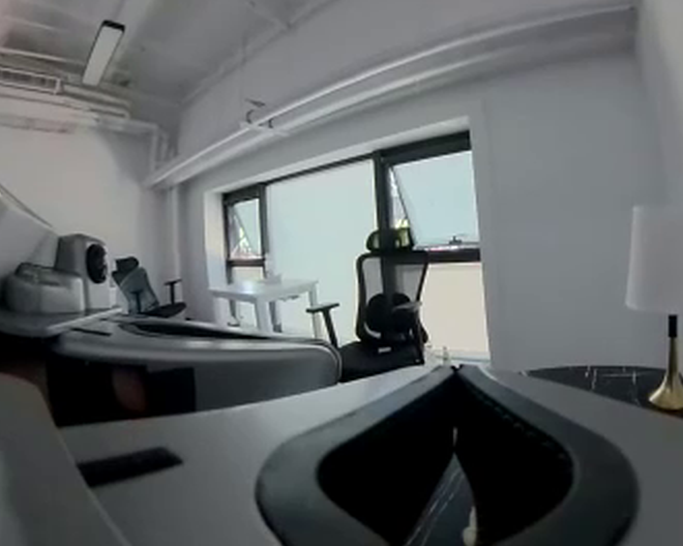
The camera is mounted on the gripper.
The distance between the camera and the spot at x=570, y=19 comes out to 0.89 metres.
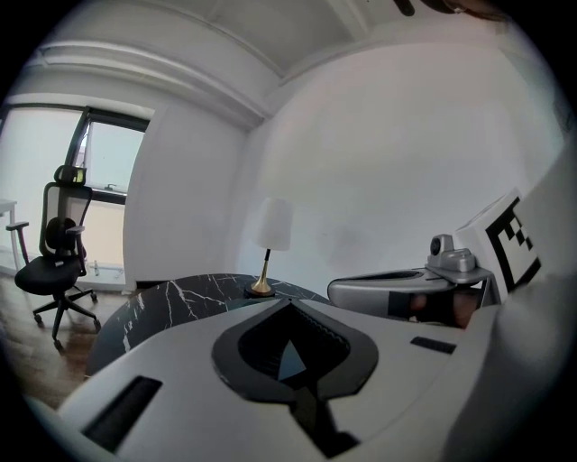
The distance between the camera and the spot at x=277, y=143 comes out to 1.02 metres.
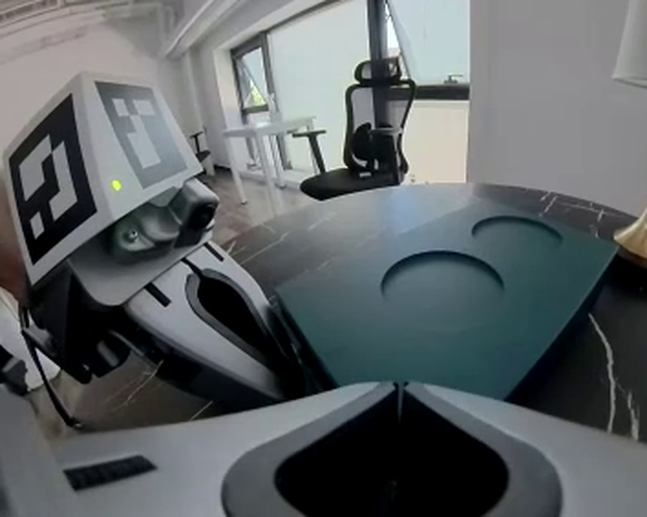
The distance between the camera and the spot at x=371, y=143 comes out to 1.69 metres.
